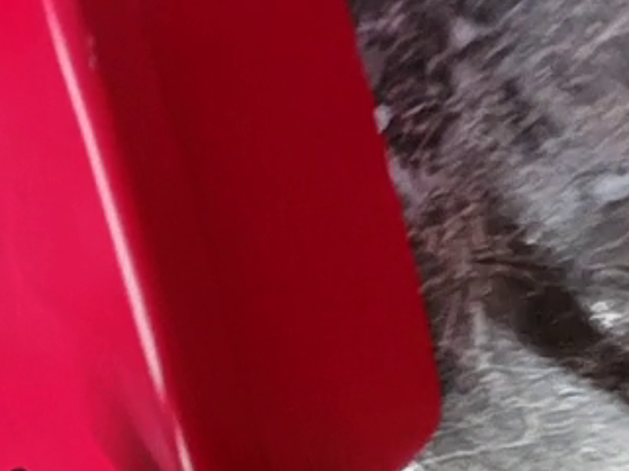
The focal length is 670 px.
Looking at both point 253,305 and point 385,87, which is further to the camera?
point 385,87

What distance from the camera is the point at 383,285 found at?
0.395ft

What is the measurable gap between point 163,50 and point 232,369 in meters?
0.045

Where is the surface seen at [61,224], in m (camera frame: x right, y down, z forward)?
(-0.035, -0.001, 0.088)

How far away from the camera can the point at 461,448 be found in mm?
139

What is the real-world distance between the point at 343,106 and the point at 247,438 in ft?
0.188

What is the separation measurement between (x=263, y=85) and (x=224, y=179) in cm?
1.7

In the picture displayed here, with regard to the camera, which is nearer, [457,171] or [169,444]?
[169,444]

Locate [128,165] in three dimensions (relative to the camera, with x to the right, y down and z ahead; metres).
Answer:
(-0.023, -0.009, 0.081)

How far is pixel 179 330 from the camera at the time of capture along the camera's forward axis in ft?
0.281

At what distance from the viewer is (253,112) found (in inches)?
3.86

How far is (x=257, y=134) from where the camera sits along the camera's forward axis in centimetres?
9.8

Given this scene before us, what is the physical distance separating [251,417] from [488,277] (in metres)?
0.054

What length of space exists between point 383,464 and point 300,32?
0.077 metres

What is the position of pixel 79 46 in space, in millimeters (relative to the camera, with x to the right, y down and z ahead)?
(-29, -23, 77)

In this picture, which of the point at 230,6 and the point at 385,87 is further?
the point at 385,87

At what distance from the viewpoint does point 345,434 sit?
110 mm

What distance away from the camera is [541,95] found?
10.8 centimetres

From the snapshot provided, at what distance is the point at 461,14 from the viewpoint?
111mm

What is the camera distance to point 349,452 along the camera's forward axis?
111mm
